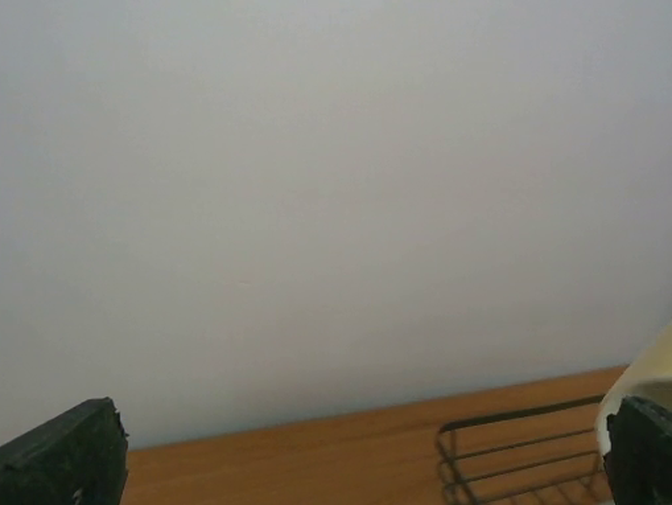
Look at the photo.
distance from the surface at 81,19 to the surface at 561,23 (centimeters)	48.1
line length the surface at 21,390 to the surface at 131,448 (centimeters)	13.5
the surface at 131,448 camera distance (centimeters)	59.8
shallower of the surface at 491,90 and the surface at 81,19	surface at 81,19
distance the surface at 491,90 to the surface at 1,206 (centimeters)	49.8
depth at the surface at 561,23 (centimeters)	55.4
